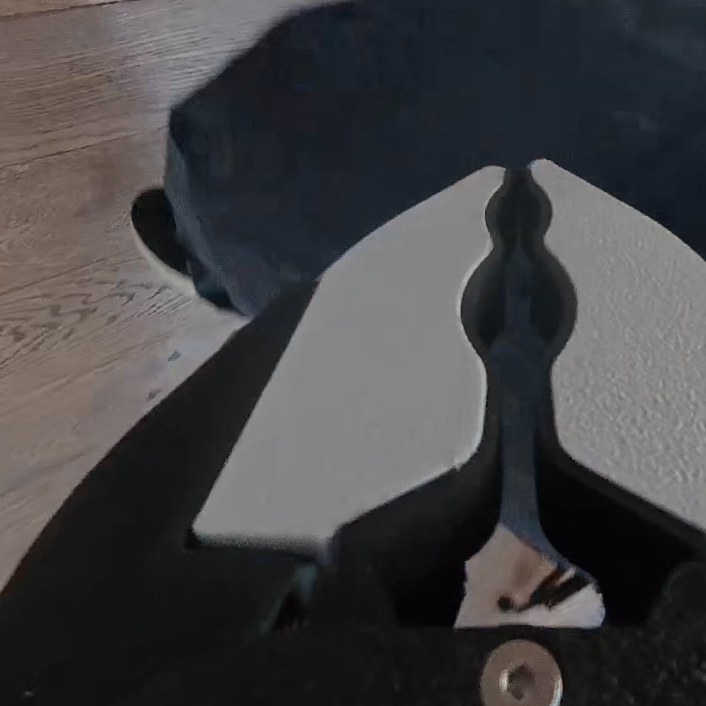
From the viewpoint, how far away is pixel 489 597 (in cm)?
205.8

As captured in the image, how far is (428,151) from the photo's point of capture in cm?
27.9

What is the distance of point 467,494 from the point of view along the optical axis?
73mm

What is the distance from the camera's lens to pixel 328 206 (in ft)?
1.049

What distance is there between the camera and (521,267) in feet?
0.846

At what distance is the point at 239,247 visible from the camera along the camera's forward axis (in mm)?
376

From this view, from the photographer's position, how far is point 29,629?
0.232ft

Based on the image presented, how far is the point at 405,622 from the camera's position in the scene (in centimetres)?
26.6
